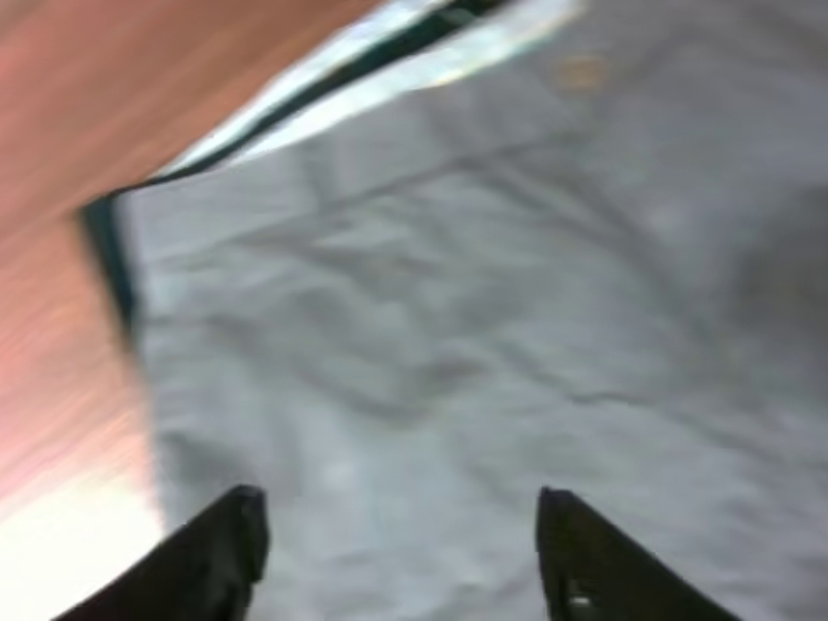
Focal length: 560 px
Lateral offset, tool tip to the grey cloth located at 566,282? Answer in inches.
Right 2.6 inches.
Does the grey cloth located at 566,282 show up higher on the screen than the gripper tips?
Yes.
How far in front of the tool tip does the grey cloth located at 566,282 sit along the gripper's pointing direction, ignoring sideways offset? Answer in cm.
Approx. 13.7 centimetres.
